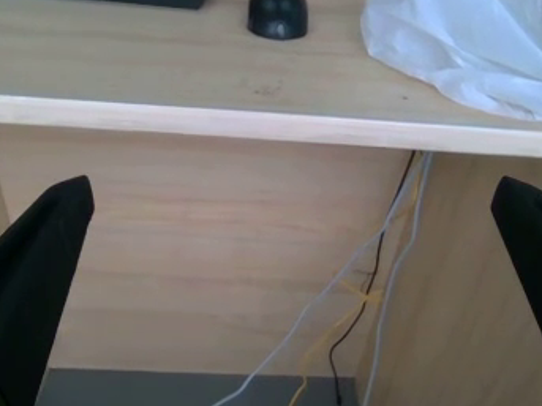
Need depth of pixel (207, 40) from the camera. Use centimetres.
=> 40.4cm
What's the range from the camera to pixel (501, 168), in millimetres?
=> 649mm
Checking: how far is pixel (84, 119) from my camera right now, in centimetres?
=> 31.7cm
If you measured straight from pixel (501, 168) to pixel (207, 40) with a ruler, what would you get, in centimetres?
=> 42.4cm
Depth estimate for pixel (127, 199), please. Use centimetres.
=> 87.6cm
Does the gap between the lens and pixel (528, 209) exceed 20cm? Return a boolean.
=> False
